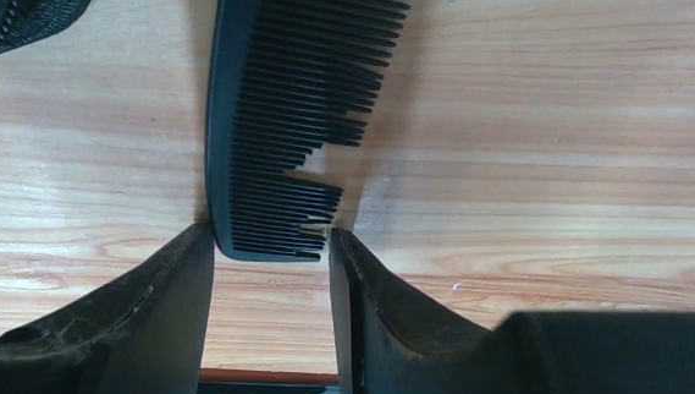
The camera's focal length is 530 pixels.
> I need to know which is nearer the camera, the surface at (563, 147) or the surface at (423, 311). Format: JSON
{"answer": "surface at (423, 311)"}
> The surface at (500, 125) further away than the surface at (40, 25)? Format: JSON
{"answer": true}
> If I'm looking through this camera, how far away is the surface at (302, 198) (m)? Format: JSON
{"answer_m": 0.135}
